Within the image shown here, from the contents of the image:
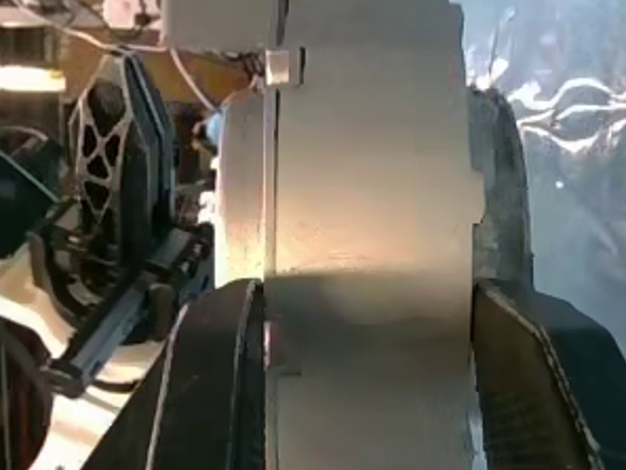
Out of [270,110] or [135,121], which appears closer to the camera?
[270,110]

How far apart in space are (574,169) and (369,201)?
0.136m

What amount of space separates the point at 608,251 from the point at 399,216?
0.389 ft

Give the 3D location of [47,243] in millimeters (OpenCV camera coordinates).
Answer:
(-93, 4, 287)

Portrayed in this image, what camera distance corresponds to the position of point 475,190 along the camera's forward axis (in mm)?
98

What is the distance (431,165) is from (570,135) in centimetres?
13.3

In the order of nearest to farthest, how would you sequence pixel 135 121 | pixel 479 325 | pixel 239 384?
pixel 239 384
pixel 479 325
pixel 135 121

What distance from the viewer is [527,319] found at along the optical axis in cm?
8.2

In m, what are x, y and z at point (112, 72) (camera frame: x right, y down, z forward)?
(-0.065, -0.052, 0.268)

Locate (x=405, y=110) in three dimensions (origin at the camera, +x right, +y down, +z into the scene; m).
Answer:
(0.011, -0.015, 0.102)

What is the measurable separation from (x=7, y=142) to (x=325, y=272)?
0.255m

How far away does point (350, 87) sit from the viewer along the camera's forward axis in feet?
0.338

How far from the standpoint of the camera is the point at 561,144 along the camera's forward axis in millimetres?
227

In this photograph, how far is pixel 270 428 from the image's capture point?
0.102 meters

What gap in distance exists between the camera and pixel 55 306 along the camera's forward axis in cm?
28.4

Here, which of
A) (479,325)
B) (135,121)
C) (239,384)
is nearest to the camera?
(239,384)

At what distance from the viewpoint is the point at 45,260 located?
0.933 ft

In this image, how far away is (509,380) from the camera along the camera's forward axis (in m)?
0.084

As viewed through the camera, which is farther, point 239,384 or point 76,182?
point 76,182

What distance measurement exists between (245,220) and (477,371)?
33mm

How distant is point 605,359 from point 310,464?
42mm

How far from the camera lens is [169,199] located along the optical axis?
28.9cm

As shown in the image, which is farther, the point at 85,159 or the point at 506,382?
the point at 85,159
